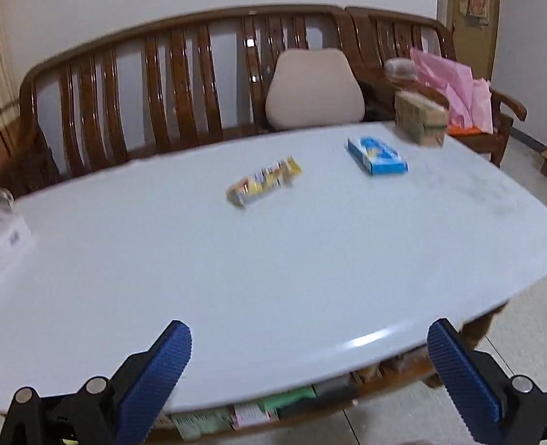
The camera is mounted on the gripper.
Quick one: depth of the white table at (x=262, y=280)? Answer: 28.5 centimeters
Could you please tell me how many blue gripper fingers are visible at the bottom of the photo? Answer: There are two blue gripper fingers visible.
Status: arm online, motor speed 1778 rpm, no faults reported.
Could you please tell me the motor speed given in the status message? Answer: 1778 rpm
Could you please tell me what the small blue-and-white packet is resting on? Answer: On the white tabletop.
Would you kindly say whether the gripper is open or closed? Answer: The gripper is open, with its fingers spread apart.
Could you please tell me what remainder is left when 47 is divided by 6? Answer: The remainder is 5, since 6 times 7 is 42.
